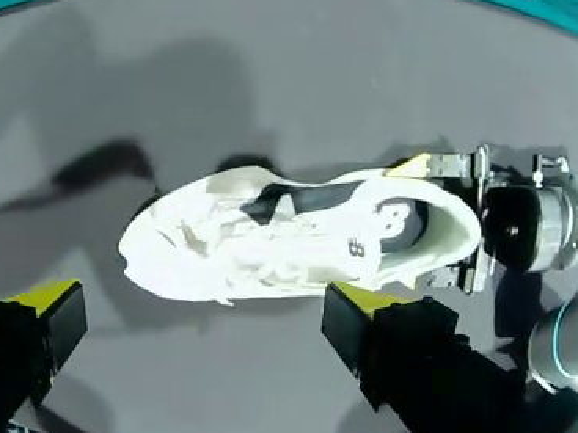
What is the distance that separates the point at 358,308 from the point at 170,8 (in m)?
0.312

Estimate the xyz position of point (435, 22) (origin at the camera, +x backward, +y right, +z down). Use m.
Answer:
(-0.307, 0.181, -0.207)

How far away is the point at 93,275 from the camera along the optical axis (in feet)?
0.981

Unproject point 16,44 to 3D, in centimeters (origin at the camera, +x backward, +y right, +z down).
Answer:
(-23.5, -29.3, -18.3)

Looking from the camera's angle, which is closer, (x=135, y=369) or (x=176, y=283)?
(x=176, y=283)

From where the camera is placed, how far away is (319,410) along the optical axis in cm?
37.4

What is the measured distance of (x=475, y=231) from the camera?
221 millimetres

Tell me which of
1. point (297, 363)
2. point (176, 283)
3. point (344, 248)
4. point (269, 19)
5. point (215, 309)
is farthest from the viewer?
point (297, 363)

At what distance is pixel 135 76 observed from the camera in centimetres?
27.0

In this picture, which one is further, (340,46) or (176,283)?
(340,46)

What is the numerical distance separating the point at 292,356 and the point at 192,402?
13.4 cm

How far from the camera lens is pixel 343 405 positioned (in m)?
0.378

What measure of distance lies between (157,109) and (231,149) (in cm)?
8.0

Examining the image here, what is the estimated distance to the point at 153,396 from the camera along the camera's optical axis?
33.7 cm

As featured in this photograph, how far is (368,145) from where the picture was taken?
1.044ft

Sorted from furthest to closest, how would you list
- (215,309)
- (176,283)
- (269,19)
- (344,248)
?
(215,309) > (269,19) > (176,283) > (344,248)

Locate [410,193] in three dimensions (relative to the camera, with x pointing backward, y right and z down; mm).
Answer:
(-243, 94, -15)

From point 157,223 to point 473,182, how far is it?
0.286 metres

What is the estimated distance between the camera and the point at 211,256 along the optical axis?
0.241 metres

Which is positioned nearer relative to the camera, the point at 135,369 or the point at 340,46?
the point at 340,46

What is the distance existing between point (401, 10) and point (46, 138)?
405 mm

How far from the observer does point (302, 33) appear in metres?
0.288

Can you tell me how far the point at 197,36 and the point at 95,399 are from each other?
0.447 meters
